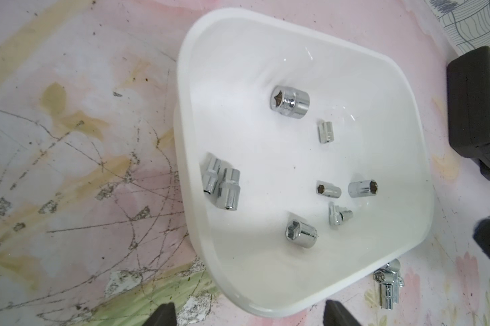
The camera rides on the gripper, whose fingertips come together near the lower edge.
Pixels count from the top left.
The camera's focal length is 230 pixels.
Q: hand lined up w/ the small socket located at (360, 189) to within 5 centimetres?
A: No.
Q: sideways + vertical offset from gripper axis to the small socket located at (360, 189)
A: Right 12.4 centimetres, then down 2.7 centimetres.
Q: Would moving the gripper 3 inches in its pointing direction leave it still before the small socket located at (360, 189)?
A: Yes.
